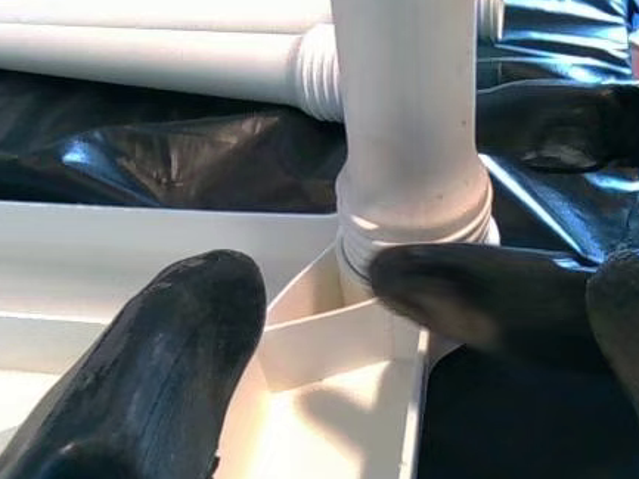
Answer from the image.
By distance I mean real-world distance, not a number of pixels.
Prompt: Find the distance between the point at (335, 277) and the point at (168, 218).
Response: 0.062m

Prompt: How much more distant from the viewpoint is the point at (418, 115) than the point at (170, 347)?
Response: 0.078m

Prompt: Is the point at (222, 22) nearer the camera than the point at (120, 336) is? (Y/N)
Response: N

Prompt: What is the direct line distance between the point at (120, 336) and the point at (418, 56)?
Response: 0.099m

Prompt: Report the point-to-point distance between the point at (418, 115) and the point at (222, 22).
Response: 0.194m

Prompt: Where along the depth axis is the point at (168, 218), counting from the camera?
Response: 0.209m

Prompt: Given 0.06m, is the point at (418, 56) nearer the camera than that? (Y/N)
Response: N

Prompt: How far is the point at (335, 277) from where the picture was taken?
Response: 0.188m

